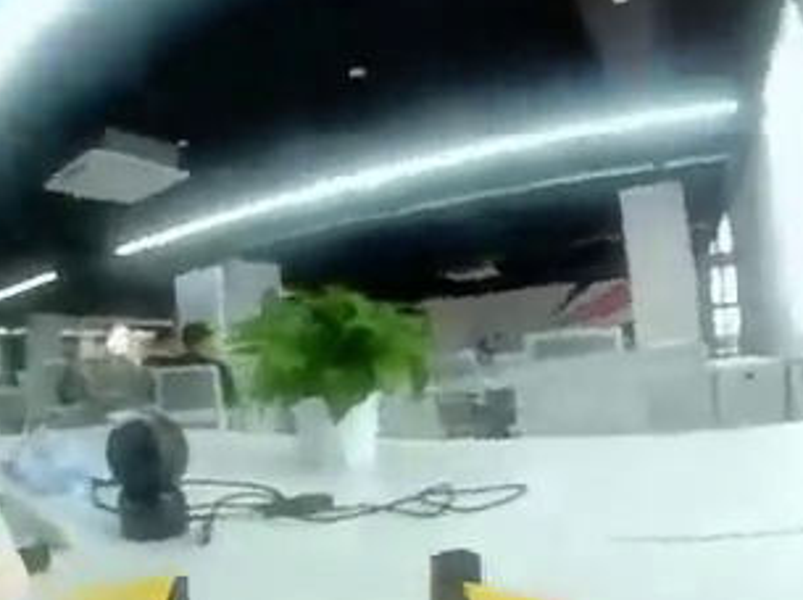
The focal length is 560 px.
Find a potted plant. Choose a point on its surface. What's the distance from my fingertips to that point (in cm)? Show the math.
Where the fingertips would meet: at (387, 548), depth ≈ 12.8 cm
Potted plant: at (319, 353), depth ≈ 88.7 cm
Forward = object depth − fingertip depth = 88.7 − 12.8 = 75.9 cm
Right of the fingertips ≈ -4.5 cm
Down from the fingertips ≈ -0.1 cm
Straight-line distance = √(forward² + right² + down²) = √(75.9² + (-4.5)² + (-0.1)²) = 76.0 cm
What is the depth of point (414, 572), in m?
0.440
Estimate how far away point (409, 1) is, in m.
2.343
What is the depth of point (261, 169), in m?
4.069
